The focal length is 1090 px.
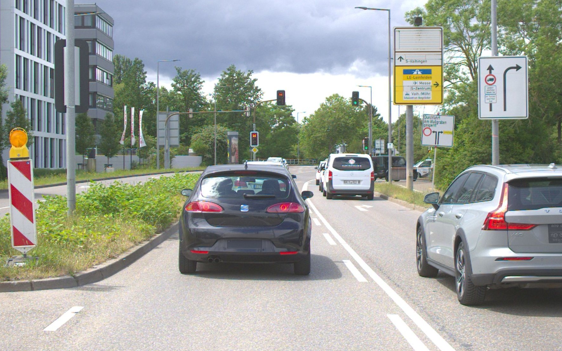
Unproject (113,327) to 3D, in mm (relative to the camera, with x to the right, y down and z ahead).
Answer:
(-1512, 1367, 9844)

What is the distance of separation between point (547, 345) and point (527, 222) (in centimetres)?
161

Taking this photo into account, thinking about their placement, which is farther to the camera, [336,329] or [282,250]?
[282,250]

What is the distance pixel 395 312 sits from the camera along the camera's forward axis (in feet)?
36.6

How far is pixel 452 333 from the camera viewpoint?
9.81 metres

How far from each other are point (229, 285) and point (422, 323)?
345 centimetres

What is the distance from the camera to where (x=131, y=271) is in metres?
14.5

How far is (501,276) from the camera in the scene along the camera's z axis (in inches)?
413

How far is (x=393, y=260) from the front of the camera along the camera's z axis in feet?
55.2

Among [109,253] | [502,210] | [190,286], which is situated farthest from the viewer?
[109,253]

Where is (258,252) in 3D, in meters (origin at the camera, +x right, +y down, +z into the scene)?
(-0.28, 0.93, 13.34)

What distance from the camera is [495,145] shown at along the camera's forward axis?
209ft

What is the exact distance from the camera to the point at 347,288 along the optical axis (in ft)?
42.8

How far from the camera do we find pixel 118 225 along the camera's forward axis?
1823 cm

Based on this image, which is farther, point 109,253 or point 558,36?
point 558,36

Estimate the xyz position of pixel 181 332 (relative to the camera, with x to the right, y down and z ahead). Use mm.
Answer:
(-878, 1367, 9588)

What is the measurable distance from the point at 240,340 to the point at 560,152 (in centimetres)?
6401

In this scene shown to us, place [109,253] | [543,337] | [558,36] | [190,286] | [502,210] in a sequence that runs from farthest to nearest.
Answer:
[558,36]
[109,253]
[190,286]
[502,210]
[543,337]

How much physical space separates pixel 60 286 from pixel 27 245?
1.07 meters

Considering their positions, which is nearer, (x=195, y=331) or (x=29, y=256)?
(x=195, y=331)

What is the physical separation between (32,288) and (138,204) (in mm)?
8019

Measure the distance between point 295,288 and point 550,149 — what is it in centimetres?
5756

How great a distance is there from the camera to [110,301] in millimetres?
11475
